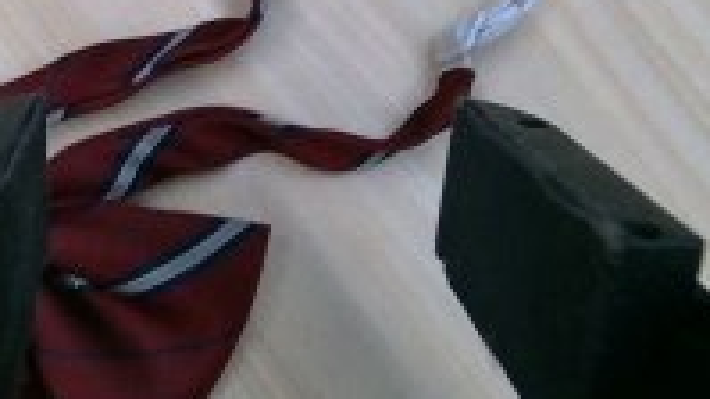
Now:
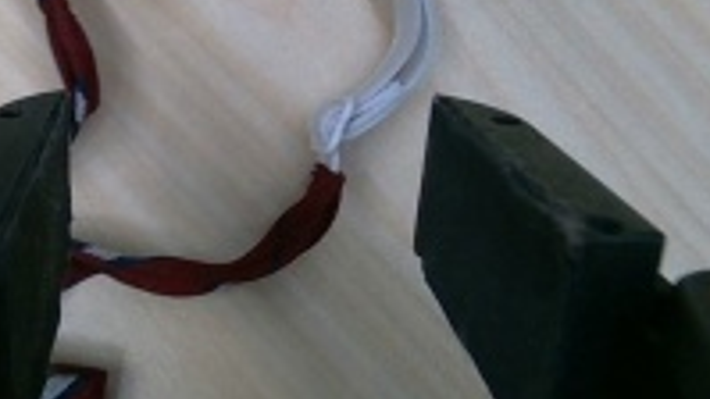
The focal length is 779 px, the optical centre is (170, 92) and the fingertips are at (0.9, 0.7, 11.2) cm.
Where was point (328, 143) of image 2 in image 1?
[462, 46]
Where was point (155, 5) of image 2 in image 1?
out of view
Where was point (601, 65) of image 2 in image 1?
[665, 16]
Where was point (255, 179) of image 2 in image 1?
[388, 84]
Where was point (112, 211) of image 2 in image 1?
[269, 102]
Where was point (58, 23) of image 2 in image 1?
out of view
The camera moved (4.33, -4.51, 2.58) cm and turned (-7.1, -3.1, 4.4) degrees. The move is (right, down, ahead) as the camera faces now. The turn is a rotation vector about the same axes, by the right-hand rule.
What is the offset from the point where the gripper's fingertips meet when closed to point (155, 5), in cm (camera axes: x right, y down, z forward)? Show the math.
In image 1: out of view, so can't triangulate
Estimated depth ≈ 15.5 cm
Right of the camera = (x − centre x) × depth / focal length = (155 − 170) × 15.5 / 779 = -0.3 cm
Down from the camera = (y − centre y) × depth / focal length = (5 − 92) × 15.5 / 779 = -1.7 cm
From the fingertips = (right, down, depth) − fingertips = (-0.3, -1.7, 15.5) − (0.9, 0.7, 11.2) = (-1.2, -2.4, 4.3) cm
Is that point where the fingertips would close? no
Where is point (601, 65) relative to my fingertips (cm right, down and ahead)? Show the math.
In image 1: (665, 16)
Lens distortion: small
Corrected for the turn = (665, 16) rotated by (7.1, 3.1, -4.4) degrees = (727, -130)
Parallax in y = -130 − 65 = -195 px
Pixels from centre = -130 − 92 = -222 px
Depth = (focal length × move down − pixels from centre × move ahead) / parallax = (779 × (-4.51) − (-222) × 2.58) / (-195) = (-3513.29 − (-572.76)) / (-195) = -2940.53 / (-195) = 15.1 cm
Right of the camera = (x − centre x) × depth / focal length = (601 − 170) × 15.1 / 779 = 8.4 cm
Down from the camera = (y − centre y) × depth / focal length = (65 − 92) × 15.1 / 779 = -0.5 cm
From the fingertips = (right, down, depth) − fingertips = (8.4, -0.5, 15.1) − (0.9, 0.7, 11.2) = (7.5, -1.2, 3.9) cm
Is that point where the fingertips would close? no
